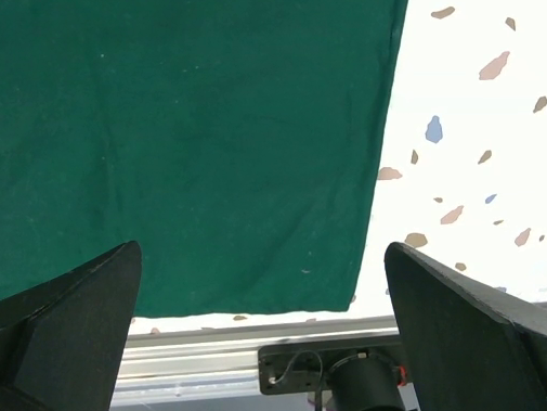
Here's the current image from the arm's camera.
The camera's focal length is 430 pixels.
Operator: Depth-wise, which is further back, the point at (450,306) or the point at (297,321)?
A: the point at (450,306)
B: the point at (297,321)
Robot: B
